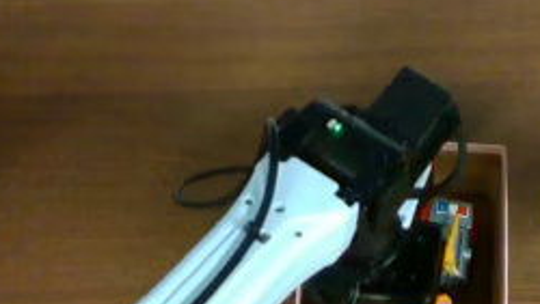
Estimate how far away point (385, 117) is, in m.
0.646
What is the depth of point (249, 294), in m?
0.516
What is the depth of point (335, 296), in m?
0.790
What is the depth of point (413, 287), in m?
0.729
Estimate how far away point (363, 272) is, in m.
0.708
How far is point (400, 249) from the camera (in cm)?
72.0
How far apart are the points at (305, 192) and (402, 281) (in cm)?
19.9
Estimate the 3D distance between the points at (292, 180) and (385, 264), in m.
0.170
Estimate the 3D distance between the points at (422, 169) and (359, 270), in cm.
8.6
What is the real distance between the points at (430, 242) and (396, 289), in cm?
4.5
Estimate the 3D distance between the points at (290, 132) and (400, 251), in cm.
17.8
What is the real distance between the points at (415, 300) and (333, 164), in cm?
19.1
